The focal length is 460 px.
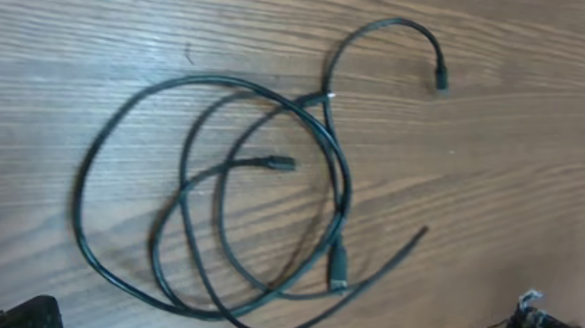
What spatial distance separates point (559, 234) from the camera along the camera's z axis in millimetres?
548

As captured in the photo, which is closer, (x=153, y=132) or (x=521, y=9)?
(x=153, y=132)

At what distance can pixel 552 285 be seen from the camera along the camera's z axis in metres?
0.54

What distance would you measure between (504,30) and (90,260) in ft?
1.52

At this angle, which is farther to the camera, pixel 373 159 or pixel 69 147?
pixel 373 159

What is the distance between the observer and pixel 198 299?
1.084 ft

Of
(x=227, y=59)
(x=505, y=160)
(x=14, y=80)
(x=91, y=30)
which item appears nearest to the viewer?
(x=14, y=80)

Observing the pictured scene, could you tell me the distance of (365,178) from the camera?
0.40m

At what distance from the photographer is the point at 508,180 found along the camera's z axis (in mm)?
500

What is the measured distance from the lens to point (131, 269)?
1.006 ft

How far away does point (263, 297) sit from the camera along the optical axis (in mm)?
348

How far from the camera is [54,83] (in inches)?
11.14

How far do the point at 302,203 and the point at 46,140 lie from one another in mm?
190

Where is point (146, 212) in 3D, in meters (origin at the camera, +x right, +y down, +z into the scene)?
(-0.100, 0.033, 0.311)

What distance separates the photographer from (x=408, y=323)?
0.43m

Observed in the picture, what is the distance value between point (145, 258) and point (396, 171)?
0.762ft

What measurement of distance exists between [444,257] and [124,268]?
302mm

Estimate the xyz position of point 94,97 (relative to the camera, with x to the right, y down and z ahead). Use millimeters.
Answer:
(-129, -43, 295)

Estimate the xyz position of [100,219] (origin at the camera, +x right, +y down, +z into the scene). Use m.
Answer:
(-0.126, 0.036, 0.297)

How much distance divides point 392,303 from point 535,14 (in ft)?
1.21

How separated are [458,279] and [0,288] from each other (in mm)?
395

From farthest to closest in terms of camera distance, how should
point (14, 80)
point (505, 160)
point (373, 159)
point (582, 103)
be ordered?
point (582, 103), point (505, 160), point (373, 159), point (14, 80)

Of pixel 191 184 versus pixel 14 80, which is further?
pixel 191 184
